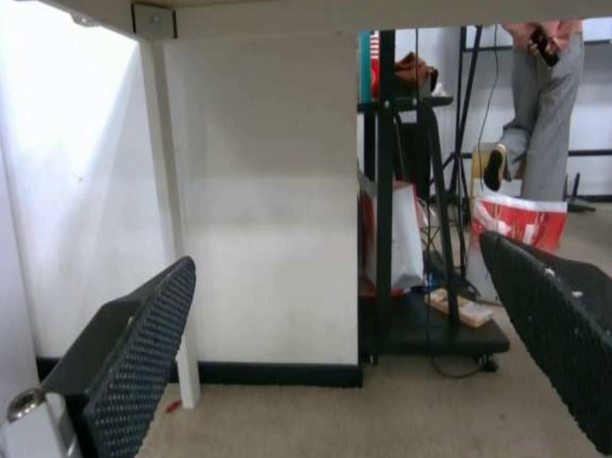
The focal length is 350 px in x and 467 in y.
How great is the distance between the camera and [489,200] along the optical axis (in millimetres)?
1262

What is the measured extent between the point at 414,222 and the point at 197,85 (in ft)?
2.25

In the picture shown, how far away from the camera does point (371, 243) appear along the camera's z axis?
109.6 cm

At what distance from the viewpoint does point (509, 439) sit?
753 millimetres

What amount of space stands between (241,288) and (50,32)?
0.65 m

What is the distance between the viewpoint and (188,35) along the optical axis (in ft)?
2.25

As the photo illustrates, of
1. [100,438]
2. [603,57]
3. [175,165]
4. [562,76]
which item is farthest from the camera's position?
[603,57]

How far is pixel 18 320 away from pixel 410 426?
1.00 metres

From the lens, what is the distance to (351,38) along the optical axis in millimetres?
772

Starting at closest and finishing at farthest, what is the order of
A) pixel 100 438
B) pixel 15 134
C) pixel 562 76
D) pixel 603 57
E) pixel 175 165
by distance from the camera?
pixel 100 438
pixel 175 165
pixel 15 134
pixel 562 76
pixel 603 57

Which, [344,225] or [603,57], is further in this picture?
[603,57]

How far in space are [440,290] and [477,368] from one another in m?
0.23

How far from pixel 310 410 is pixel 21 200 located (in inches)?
33.26

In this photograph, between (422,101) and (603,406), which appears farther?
(422,101)

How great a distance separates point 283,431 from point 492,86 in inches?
101.59

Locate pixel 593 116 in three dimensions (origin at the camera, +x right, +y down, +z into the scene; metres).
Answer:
(2.235, -0.657, 2.653)

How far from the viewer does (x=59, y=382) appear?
0.233 ft

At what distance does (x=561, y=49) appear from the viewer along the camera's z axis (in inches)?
61.57

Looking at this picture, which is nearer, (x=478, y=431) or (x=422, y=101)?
(x=478, y=431)

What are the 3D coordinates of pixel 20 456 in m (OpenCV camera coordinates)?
(-0.049, 0.029, 0.060)

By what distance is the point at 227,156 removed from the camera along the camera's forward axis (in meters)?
0.83

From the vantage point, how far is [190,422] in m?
0.82

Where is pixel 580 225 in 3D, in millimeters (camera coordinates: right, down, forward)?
(1776, -19, 2214)
